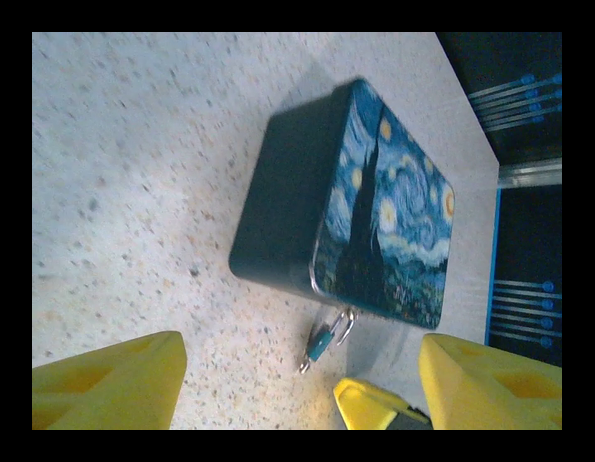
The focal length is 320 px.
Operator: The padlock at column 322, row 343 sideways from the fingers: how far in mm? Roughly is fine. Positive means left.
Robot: -16
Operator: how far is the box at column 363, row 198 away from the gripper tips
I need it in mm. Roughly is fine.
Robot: 113
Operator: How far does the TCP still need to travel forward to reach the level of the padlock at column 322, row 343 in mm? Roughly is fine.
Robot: 115
